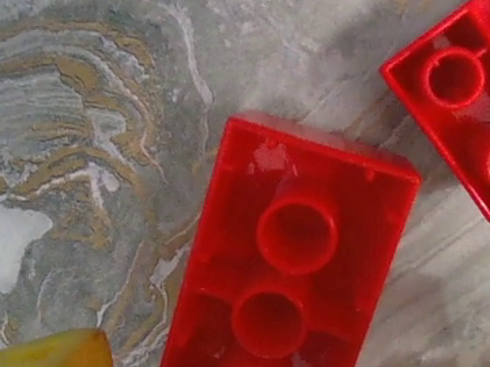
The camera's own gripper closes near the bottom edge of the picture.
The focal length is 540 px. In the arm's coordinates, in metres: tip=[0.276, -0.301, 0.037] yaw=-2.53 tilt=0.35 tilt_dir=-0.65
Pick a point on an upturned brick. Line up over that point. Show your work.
Upturned brick: pixel (279, 292)
Where the gripper would land: (299, 357)
Error right in the image ≈ -0.003 m
Error up in the image ≈ 0.013 m
Image right, in the arm's axes = (cos(yaw), sin(yaw)) = (cos(-2.53), sin(-2.53)) = (-0.819, -0.574)
Image up, in the arm's axes = (-sin(yaw), cos(yaw)) = (0.574, -0.819)
Move = error right × image right + error up × image up = -0.003 × (-0.819, -0.574) + 0.013 × (0.574, -0.819) = (0.010, -0.009) m
Target = tip + move = (0.276, -0.301) + (0.010, -0.009) = (0.286, -0.310) m
Distance to move = √(0.010² + (-0.009)²) = 0.013 m
Lined up already (within 0.02 m)? 0.013 < 0.02, so yes
